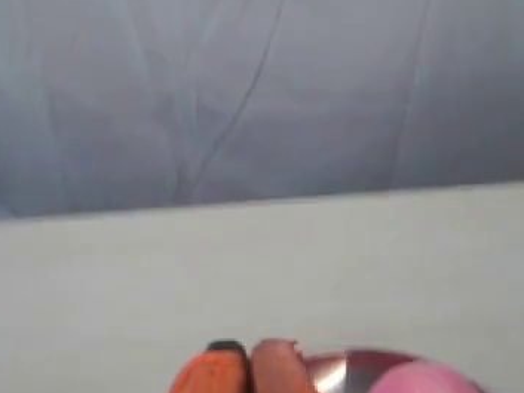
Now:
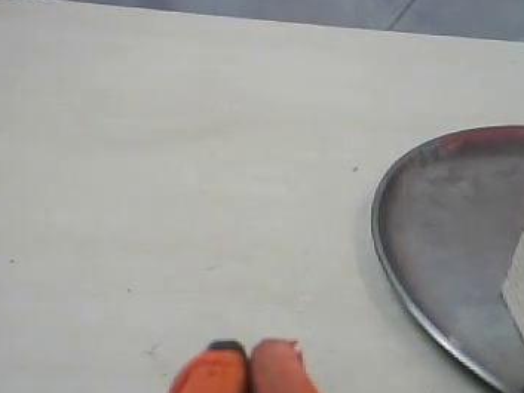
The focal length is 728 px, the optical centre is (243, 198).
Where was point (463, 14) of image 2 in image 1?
[272, 140]
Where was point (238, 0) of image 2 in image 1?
[54, 154]
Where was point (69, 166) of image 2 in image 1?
out of view
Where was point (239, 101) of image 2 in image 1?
[61, 352]
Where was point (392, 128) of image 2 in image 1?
hidden
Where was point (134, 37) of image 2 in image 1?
out of view
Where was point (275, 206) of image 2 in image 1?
out of view
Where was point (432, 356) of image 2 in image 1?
out of view
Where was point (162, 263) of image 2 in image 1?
out of view
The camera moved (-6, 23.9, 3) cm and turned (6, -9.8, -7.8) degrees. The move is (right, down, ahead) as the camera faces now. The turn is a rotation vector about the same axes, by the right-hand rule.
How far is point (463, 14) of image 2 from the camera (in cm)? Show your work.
Same point in image 1: (272, 140)
Lens distortion: small
With the camera's turn undone = (272, 140) rotated by (-6, 9.8, 7.8) degrees = (401, 229)
Shift in y = 229 - 14 = 215 px
Pixels from centre = 229 - 198 = 31 px
Depth = (focal length × move down - pixels from centre × move ahead) / shift = (728 × 23.9 - 31 × 3) / 215 = (17399.2 - 93) / 215 = 17306.2 / 215 = 80.5 cm
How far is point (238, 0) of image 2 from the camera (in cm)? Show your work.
Same point in image 1: (54, 154)
Lens distortion: small
With the camera's turn undone = (54, 154) rotated by (-6, 9.8, 7.8) degrees = (185, 214)
Shift in y = 214 - 0 = 214 px
Pixels from centre = 214 - 198 = 16 px
Depth = (focal length × move down - pixels from centre × move ahead) / shift = (728 × 23.9 - 16 × 3) / 214 = (17399.2 - 48) / 214 = 17351.2 / 214 = 81.1 cm
